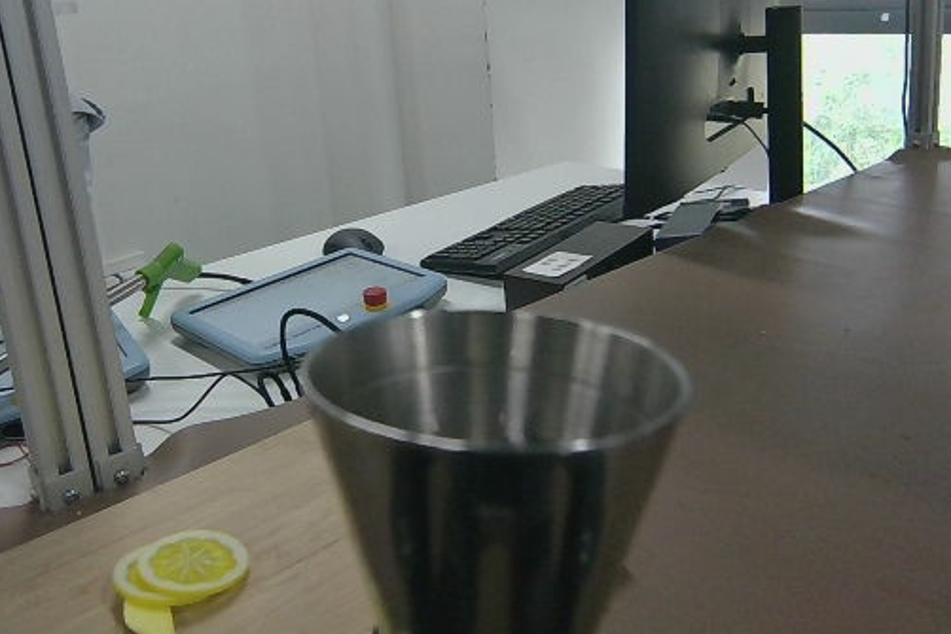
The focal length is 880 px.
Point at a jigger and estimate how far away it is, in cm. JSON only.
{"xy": [466, 534], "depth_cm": 9.4}
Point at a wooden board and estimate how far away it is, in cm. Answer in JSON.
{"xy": [46, 593], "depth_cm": 46.4}
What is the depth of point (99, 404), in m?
0.57
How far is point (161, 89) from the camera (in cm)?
260.8
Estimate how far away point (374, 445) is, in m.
0.10
